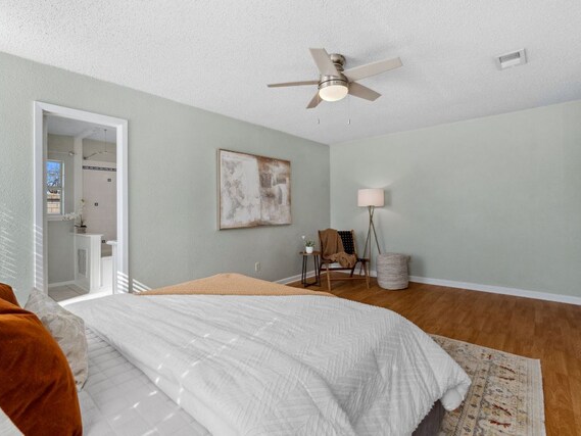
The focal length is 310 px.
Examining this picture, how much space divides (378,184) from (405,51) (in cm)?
297

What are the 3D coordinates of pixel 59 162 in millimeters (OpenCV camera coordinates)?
(-3747, -895, 4952)

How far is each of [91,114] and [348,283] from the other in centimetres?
406

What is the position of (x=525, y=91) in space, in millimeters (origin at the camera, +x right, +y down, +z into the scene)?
(2574, -1388, 3406)

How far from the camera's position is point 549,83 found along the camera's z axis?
320 cm

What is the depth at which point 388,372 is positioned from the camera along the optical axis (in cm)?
134

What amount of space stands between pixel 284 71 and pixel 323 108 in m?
1.14

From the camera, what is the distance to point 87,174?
17.2ft

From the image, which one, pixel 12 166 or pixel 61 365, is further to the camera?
pixel 12 166

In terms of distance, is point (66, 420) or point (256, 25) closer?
point (66, 420)

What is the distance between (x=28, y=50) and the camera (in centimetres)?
243

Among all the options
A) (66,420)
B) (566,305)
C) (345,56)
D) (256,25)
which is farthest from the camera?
(566,305)

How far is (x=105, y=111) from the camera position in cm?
301

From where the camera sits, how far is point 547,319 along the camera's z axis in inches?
130

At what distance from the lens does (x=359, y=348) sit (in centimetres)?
132

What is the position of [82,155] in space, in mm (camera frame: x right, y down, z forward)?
(-3528, -1054, 5169)

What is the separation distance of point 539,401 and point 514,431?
0.41 m

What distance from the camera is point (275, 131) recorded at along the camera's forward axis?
4.77 m

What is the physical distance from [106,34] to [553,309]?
5.17 meters

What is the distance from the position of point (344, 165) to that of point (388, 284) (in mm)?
2305

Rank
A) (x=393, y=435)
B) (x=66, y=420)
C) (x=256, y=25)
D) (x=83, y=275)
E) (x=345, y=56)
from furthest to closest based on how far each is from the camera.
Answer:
(x=83, y=275), (x=345, y=56), (x=256, y=25), (x=393, y=435), (x=66, y=420)

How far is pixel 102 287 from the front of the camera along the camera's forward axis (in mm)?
4192

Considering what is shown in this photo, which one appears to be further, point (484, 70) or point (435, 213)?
point (435, 213)
